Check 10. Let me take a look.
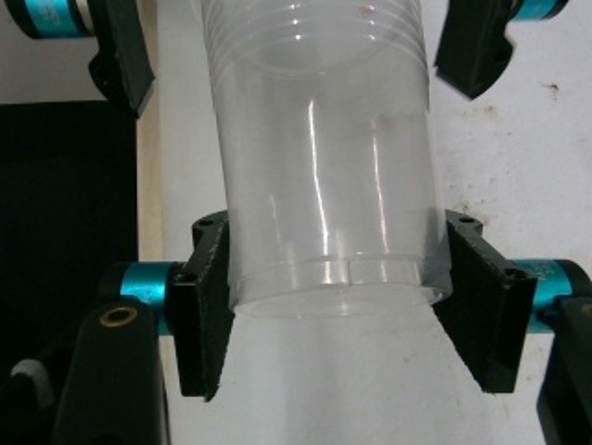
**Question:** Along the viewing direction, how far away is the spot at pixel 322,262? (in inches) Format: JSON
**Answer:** {"estimate_in": 2.9}

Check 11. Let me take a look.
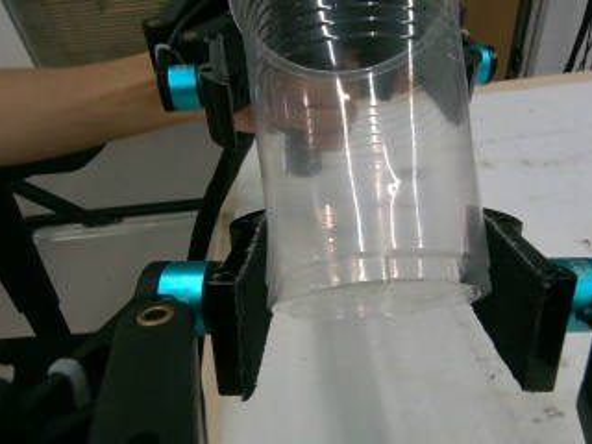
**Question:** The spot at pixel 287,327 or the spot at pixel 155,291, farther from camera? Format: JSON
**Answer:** {"estimate": "spot at pixel 287,327"}

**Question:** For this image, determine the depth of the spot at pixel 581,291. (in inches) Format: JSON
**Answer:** {"estimate_in": 2.8}

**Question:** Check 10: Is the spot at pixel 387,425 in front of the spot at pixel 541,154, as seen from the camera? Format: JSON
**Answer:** {"estimate": true}

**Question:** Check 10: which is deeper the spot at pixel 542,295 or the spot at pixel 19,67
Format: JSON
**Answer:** {"estimate": "spot at pixel 19,67"}

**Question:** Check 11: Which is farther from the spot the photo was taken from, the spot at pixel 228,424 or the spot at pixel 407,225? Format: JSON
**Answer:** {"estimate": "spot at pixel 228,424"}

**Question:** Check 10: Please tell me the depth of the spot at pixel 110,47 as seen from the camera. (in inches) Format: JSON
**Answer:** {"estimate_in": 3.6}

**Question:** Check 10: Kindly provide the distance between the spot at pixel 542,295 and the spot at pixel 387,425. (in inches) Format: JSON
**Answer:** {"estimate_in": 5.9}

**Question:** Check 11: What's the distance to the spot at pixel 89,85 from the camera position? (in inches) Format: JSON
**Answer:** {"estimate_in": 13.6}

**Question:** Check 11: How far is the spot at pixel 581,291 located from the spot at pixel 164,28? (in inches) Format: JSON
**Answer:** {"estimate_in": 6.6}

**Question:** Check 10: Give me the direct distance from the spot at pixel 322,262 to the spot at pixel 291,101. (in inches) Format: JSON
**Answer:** {"estimate_in": 1.3}

